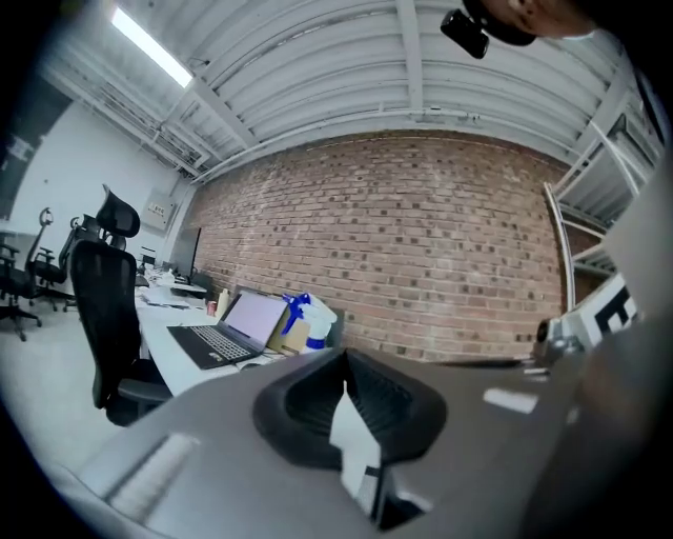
distance from camera to the laptop at (225, 333)? Use cm. Number only.
Answer: 61.0
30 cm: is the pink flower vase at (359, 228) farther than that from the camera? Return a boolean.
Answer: can't see any pink flower vase
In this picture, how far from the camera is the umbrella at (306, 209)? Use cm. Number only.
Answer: not visible
